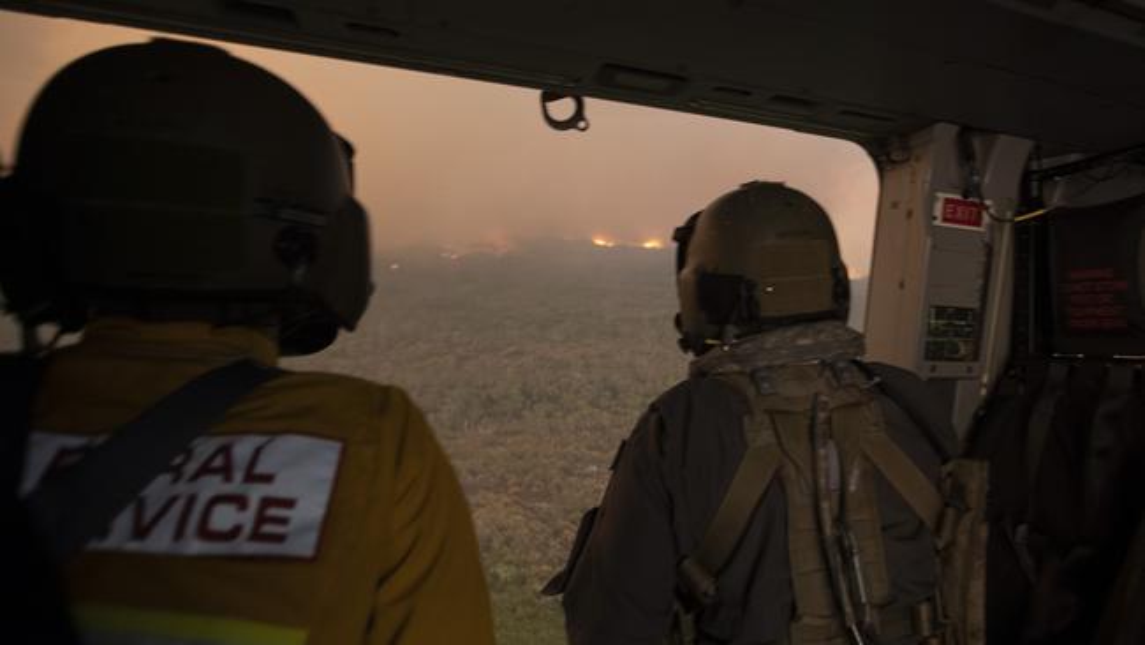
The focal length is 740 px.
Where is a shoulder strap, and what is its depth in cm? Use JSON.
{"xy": [136, 457], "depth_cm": 60.6}
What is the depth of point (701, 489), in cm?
116.5
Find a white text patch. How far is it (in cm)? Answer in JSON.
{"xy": [217, 496], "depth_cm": 62.5}
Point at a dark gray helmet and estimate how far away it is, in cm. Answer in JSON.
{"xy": [756, 266], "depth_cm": 130.1}
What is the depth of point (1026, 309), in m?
1.902
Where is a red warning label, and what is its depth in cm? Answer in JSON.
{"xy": [1094, 300], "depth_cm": 172.4}
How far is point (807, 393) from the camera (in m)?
1.195
